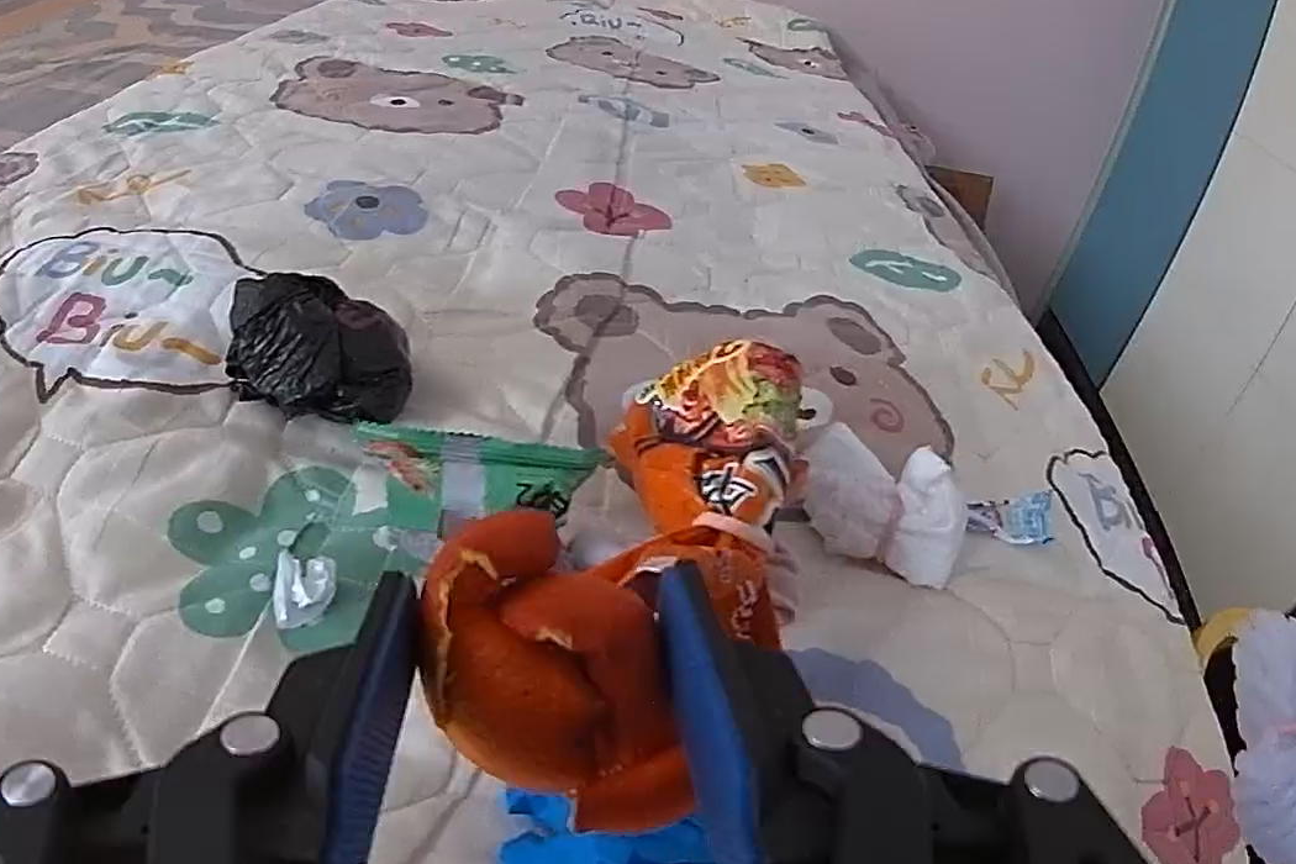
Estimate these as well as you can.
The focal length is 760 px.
Question: If the only one of the green wrapper and the orange peel left unmoved is the one nearest the lens, is the green wrapper left unmoved?
Answer: No

Question: For a person standing opposite the camera and facing it, which side of the orange peel is the white wad on from their point of view, right or left?
Answer: Left

Question: If both were identical tools, which would look larger to this wrist camera, the orange peel or the white wad?
Answer: The orange peel

Question: In a mirrored copy of the camera image, which side of the orange peel would the white wad appear on: left or right?
Answer: Left

